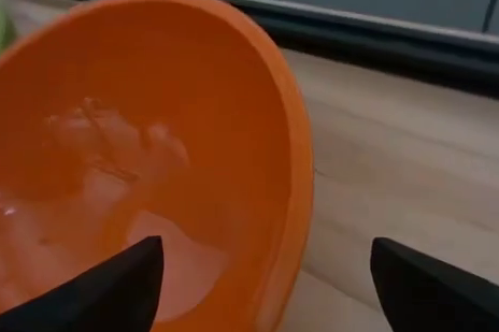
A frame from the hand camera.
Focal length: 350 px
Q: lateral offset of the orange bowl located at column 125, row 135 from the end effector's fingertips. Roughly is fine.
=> left by 8 centimetres
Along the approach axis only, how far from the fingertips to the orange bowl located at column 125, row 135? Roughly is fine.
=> 12 centimetres
